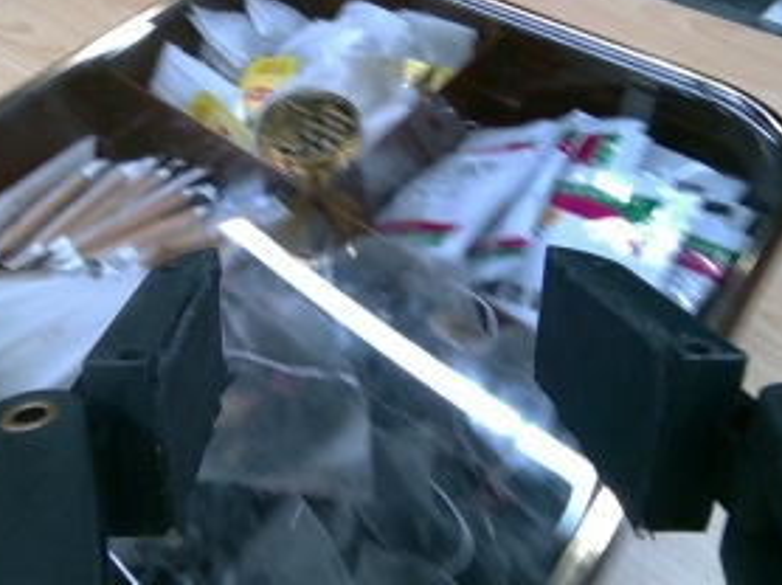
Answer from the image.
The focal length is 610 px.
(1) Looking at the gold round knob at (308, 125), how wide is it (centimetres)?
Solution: 3.1 centimetres
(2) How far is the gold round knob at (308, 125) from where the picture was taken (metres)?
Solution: 0.188 metres
